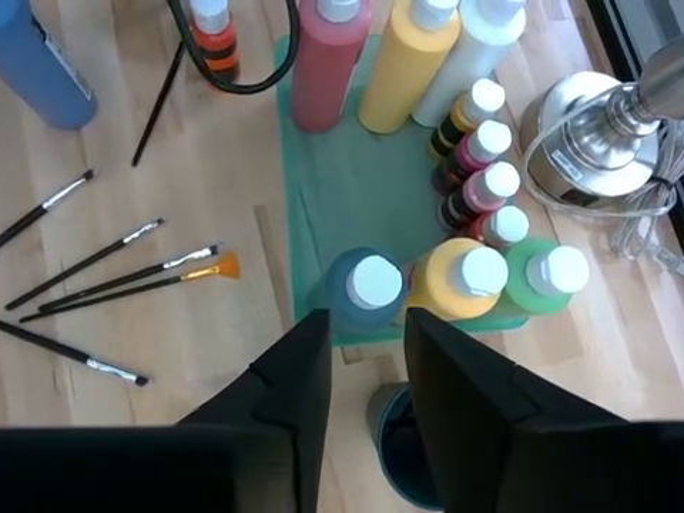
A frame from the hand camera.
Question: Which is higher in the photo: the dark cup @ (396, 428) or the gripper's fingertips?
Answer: The gripper's fingertips

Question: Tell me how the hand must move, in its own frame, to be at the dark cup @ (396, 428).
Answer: 0.039 m right, 0.207 m down, 0.201 m forward

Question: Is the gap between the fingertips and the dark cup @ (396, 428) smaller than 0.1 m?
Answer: No

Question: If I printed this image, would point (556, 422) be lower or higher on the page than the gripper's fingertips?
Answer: Lower

